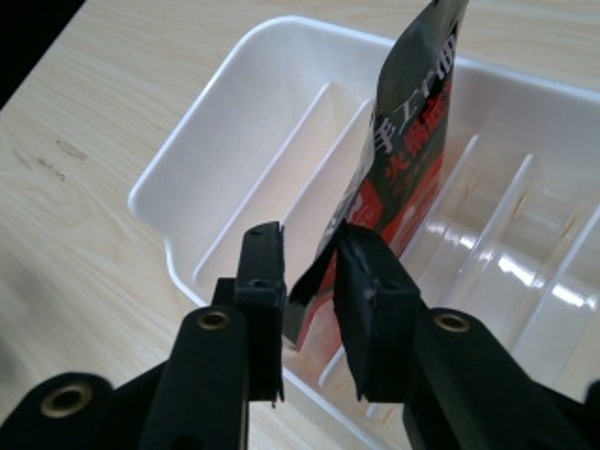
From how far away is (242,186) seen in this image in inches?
9.13

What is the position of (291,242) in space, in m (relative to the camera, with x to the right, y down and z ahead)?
(-0.005, 0.009, 0.214)

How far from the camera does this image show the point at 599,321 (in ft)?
0.641

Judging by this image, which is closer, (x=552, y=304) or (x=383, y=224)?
(x=383, y=224)

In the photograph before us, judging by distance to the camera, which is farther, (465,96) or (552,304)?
(552,304)

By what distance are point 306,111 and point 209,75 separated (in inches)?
6.17

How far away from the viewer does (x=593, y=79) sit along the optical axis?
238 mm

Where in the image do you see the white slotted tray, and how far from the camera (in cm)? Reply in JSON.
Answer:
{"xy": [180, 158], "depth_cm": 19.9}

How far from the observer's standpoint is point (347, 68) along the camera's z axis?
0.201m

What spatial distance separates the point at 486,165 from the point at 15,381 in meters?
0.345

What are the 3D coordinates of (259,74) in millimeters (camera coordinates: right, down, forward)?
(-21, -79, 211)

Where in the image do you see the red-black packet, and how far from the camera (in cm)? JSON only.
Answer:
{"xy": [405, 132], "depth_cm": 10.1}

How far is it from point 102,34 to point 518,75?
0.408 meters

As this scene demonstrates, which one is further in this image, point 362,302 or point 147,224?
point 147,224

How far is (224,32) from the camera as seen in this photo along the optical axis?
34.7 centimetres

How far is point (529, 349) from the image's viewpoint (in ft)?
0.653

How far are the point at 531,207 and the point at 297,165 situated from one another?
0.117 m

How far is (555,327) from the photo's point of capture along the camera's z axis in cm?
20.0

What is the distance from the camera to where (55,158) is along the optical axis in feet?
1.184
